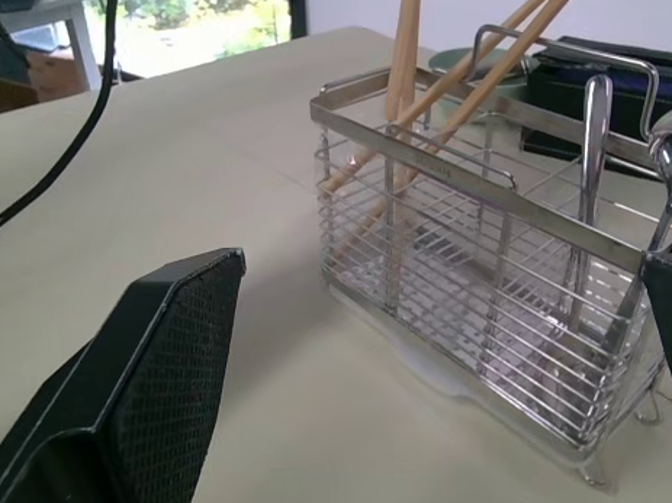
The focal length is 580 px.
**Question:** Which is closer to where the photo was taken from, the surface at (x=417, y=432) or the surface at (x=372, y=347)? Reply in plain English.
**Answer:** Of the surface at (x=417, y=432) and the surface at (x=372, y=347), the shallower in depth is the surface at (x=417, y=432).

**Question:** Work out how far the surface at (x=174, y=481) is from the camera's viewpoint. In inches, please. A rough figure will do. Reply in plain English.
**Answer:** Looking through the camera, the surface at (x=174, y=481) is about 3 inches away.

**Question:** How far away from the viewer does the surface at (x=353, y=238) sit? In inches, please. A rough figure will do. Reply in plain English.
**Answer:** Measured from the camera, the surface at (x=353, y=238) is 15 inches away.

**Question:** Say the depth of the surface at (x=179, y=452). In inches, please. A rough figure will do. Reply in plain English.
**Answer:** The depth of the surface at (x=179, y=452) is 3 inches.

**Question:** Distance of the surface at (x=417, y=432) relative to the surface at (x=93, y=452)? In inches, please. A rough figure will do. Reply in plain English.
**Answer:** As the crow flies, the surface at (x=93, y=452) to the surface at (x=417, y=432) is 11 inches.

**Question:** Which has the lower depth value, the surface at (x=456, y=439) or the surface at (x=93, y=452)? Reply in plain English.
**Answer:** Between the surface at (x=456, y=439) and the surface at (x=93, y=452), the lens is nearest to the surface at (x=93, y=452).

